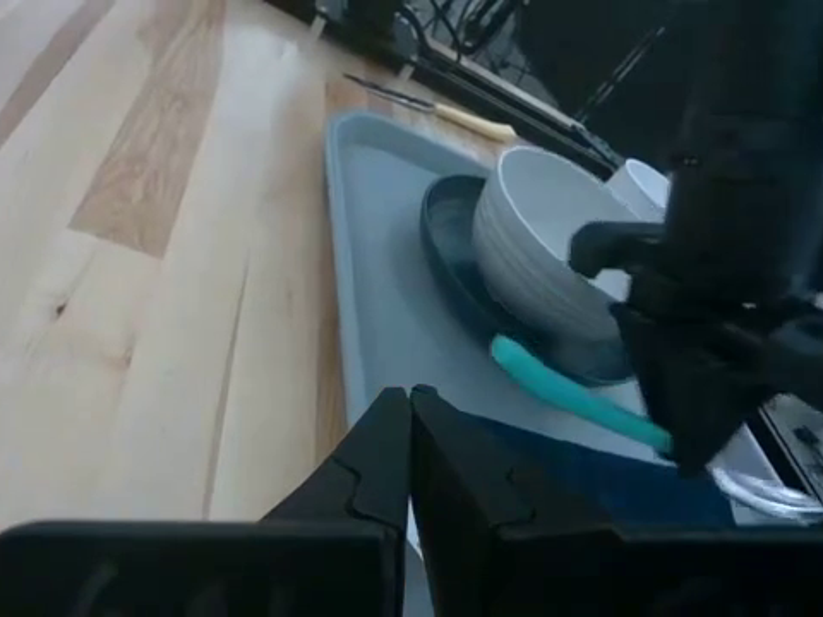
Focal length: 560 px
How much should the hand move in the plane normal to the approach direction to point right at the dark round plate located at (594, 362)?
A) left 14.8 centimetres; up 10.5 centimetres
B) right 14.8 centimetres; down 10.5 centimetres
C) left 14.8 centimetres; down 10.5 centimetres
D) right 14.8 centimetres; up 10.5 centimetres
B
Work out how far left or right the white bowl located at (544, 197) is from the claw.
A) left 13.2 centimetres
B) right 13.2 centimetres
B
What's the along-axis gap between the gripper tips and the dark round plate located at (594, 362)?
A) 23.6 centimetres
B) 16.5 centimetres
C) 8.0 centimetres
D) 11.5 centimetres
A
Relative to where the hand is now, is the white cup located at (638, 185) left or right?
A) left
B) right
B
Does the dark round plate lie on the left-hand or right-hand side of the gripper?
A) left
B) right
B
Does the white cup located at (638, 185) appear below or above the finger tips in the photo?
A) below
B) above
B
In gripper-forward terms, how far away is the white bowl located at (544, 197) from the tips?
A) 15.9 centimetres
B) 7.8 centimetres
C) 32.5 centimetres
C
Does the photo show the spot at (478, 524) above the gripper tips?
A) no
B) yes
A
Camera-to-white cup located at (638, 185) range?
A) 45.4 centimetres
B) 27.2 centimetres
A
